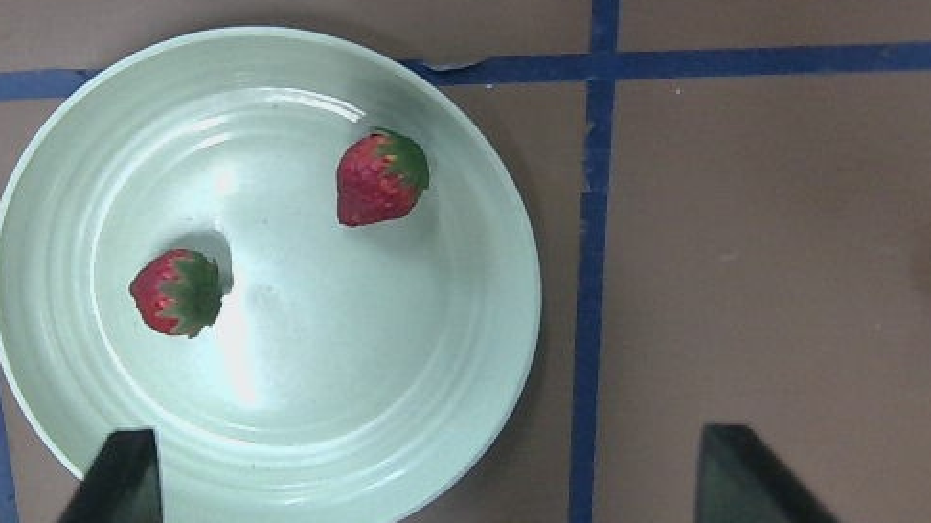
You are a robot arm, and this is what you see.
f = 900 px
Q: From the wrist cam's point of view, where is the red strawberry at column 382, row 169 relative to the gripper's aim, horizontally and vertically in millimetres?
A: 8 left and 28 up
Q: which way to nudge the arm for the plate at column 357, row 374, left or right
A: left
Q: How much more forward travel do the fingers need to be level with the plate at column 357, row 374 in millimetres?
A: 180
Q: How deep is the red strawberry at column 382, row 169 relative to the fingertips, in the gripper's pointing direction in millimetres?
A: 150
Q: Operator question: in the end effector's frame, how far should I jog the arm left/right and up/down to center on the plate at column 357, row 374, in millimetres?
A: 17 left and 56 down
